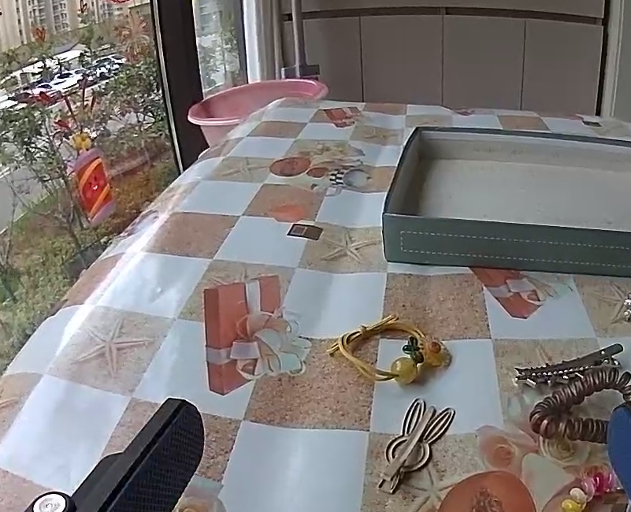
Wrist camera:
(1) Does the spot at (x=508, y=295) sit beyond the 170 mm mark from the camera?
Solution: Yes.
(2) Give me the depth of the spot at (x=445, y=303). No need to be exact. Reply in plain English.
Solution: The spot at (x=445, y=303) sits about 291 mm away.
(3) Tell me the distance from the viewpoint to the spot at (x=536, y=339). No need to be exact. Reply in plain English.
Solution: That's 250 mm.
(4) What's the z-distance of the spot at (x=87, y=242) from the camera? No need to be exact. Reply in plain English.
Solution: I'd estimate 1047 mm.
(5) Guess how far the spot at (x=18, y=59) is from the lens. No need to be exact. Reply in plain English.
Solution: The camera is 781 mm from the spot at (x=18, y=59).
